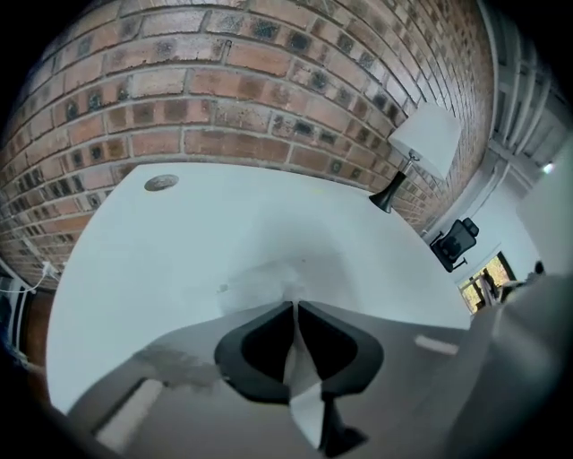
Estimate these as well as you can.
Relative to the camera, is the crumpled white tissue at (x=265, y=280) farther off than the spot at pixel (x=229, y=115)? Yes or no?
No.
